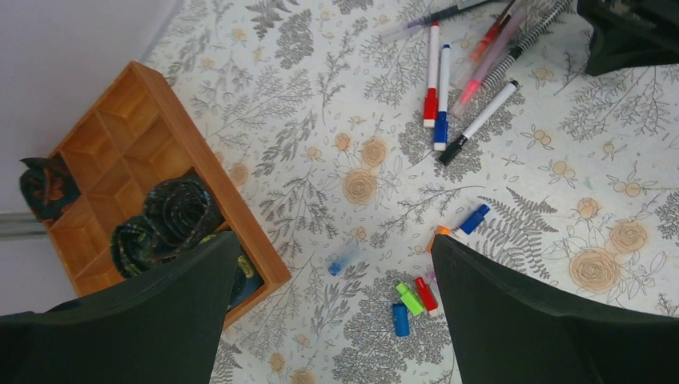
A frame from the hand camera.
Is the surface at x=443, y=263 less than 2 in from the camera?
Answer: No
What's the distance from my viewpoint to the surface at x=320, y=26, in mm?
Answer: 410
